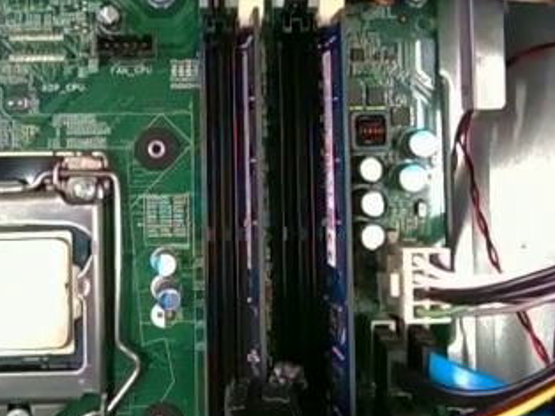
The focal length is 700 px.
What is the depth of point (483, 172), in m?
0.211
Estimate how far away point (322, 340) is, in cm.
18.7
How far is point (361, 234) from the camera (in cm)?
18.4
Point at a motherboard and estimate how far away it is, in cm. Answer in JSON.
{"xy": [27, 57], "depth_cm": 19.4}
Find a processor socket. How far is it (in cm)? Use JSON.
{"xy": [16, 294], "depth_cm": 18.5}
